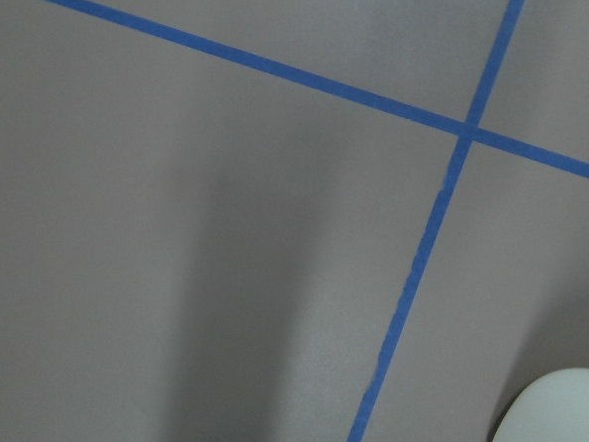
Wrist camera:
How far away does the spot at (x=586, y=208) sit from the point where this was shot?
[1] 326 millimetres
[2] 714 millimetres
[3] 1566 millimetres

1

So how far away from us is the spot at (x=51, y=425) in this picture?
[1] 775 millimetres
[2] 372 millimetres
[3] 179 millimetres
[4] 86 millimetres

2

How far does the camera sit from the spot at (x=505, y=114)?
[1] 328 millimetres
[2] 643 millimetres

1

What distance is the spot at (x=105, y=107) from the camera at?
[1] 729 millimetres
[2] 355 millimetres
[3] 173 millimetres
[4] 84 millimetres

2

How far does the camera sit from the spot at (x=532, y=199)?
[1] 329 millimetres
[2] 157 millimetres

1

